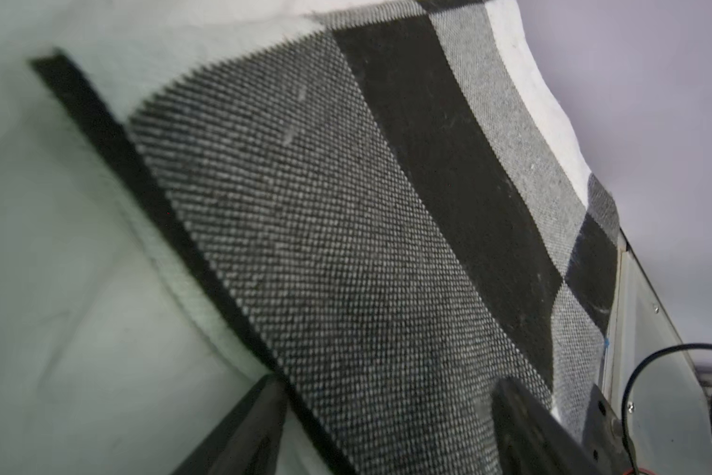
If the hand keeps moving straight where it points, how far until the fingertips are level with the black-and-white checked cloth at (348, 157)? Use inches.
2.0 in

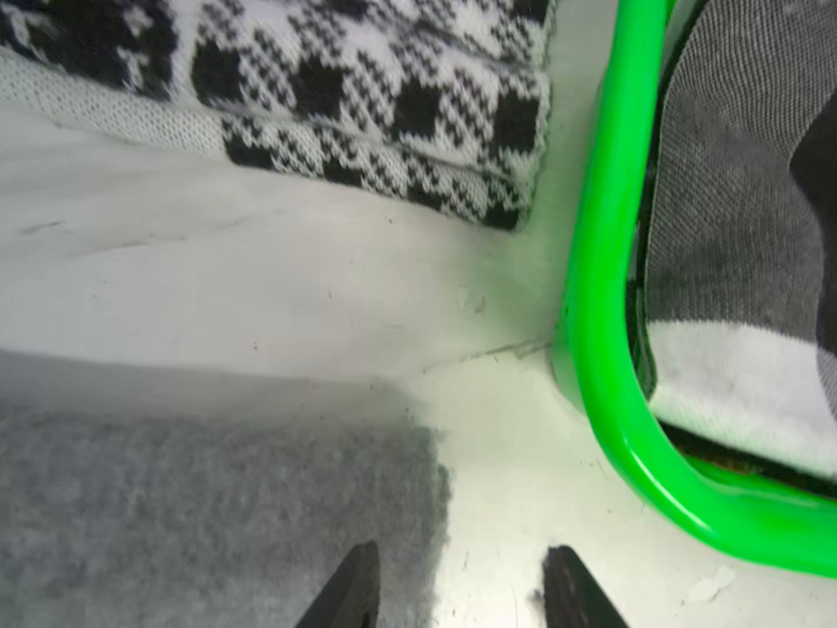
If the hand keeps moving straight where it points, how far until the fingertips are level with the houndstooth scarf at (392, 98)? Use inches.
4.3 in

